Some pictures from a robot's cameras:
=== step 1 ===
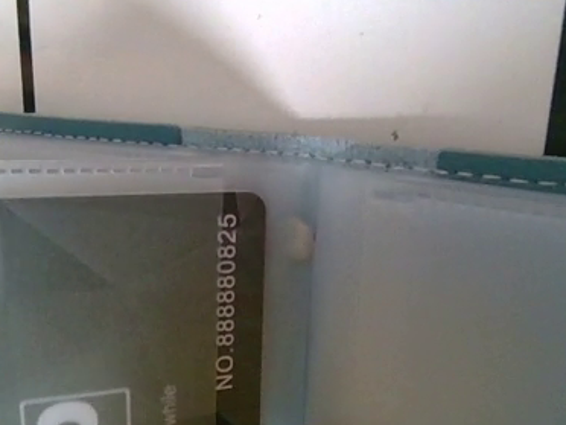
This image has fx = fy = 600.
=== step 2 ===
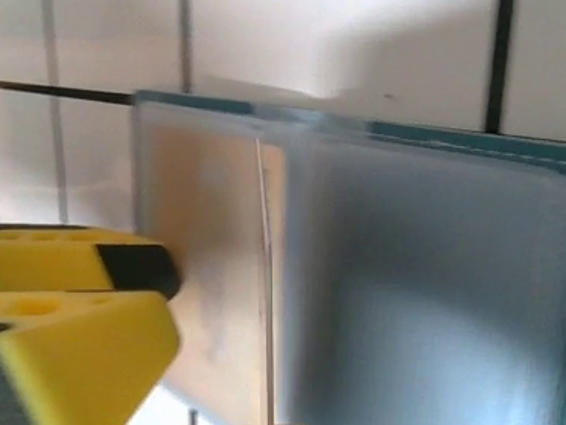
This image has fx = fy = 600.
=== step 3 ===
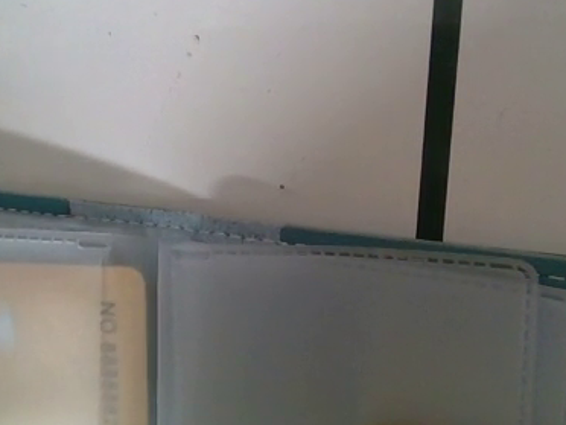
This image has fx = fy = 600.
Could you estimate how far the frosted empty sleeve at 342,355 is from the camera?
approx. 9.0 cm
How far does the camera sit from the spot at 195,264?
approx. 9.5 cm
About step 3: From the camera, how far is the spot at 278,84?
approx. 9.6 cm
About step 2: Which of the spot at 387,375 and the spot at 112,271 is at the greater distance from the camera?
the spot at 112,271
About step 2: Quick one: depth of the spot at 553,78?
approx. 10.4 cm
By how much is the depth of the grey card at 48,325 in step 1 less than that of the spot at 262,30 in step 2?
7.7 cm
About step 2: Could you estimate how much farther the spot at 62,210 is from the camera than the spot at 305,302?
approx. 12.5 cm
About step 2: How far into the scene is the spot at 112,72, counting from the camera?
approx. 21.4 cm
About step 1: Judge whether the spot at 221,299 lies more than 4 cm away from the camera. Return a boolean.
true
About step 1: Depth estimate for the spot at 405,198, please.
approx. 7.4 cm
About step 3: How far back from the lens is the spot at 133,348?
approx. 10.1 cm
